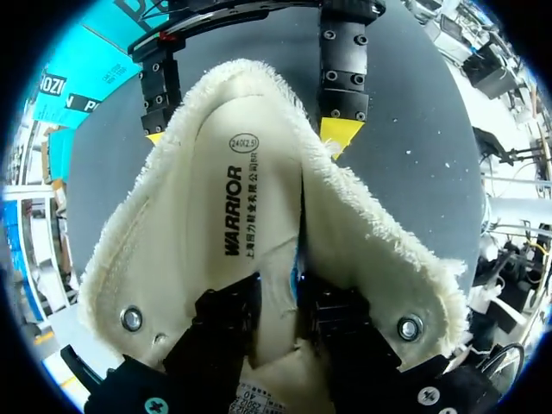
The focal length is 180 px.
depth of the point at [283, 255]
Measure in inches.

4.2 inches

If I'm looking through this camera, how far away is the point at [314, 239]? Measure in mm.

97 millimetres

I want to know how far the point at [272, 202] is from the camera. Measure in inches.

4.1 inches

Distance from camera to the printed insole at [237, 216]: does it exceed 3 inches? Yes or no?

yes

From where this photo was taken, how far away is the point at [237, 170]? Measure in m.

0.101 metres

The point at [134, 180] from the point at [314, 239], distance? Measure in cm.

16.4 centimetres

